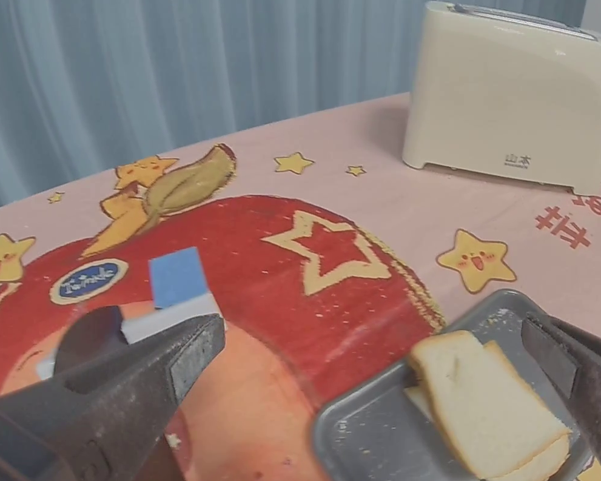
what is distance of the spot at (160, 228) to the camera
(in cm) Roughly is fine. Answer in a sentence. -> The range from the camera to the spot at (160, 228) is 27 cm.
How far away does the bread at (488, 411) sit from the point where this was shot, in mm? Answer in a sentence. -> The range from the camera to the bread at (488, 411) is 136 mm.
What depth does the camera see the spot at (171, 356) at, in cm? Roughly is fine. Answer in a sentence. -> The depth of the spot at (171, 356) is 9 cm.
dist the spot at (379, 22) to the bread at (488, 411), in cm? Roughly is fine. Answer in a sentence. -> The real-world distance between the spot at (379, 22) and the bread at (488, 411) is approximately 109 cm.
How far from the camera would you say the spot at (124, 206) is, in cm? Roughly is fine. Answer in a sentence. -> In camera coordinates, the spot at (124, 206) has a depth of 29 cm.
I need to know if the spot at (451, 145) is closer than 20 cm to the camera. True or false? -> false
